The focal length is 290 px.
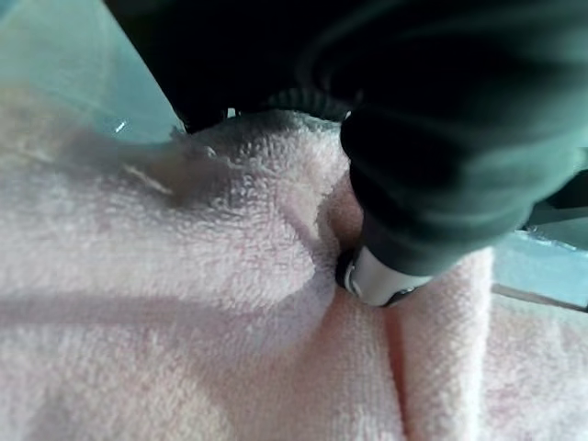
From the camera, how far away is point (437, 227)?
0.222ft

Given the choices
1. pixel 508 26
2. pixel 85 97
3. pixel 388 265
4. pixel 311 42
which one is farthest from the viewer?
pixel 85 97

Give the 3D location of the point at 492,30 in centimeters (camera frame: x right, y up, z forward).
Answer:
(2.8, 3.0, 4.1)

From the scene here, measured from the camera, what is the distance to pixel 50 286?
123 mm

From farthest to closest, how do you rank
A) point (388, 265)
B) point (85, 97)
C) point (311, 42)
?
point (85, 97)
point (388, 265)
point (311, 42)

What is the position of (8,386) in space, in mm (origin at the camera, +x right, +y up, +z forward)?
(-110, -57, 107)

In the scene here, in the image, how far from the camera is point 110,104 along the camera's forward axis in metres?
0.183

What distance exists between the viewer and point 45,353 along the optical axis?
0.117 m

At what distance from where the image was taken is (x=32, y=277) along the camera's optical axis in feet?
0.399

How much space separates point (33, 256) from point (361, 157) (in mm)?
142

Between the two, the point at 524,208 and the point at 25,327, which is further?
the point at 25,327

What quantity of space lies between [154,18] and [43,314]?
0.122 m

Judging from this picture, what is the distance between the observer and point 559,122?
45 mm

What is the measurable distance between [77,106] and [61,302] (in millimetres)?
114

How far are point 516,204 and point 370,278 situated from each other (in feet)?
0.140

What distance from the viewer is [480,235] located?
69 millimetres

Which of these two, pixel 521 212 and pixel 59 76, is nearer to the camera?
pixel 521 212

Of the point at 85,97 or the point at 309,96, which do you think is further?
the point at 85,97

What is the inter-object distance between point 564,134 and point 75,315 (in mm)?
167

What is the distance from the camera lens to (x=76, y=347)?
0.121m

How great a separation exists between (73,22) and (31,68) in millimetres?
51

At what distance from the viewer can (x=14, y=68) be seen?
0.175 m

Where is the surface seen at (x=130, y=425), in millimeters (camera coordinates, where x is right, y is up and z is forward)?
(-67, -75, 115)
